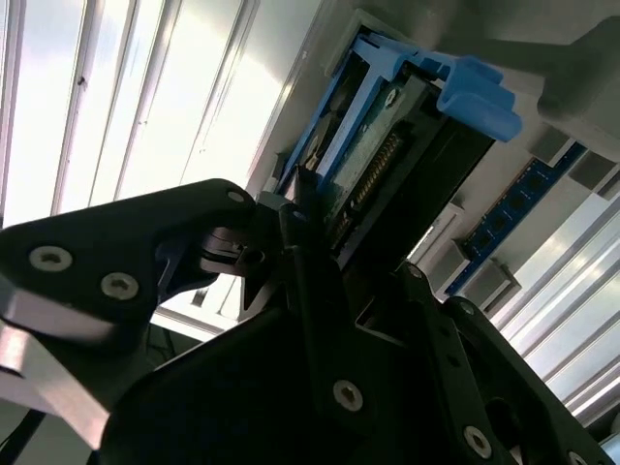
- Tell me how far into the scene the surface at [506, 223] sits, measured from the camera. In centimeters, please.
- ~24.9 cm
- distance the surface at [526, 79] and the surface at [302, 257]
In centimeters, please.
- ~10.1 cm
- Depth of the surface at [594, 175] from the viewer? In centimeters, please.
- ~23.5 cm
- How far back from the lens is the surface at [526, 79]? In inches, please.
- ~5.1 in
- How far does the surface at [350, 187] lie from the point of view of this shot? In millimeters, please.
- ~116 mm
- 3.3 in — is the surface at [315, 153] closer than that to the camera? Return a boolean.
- False
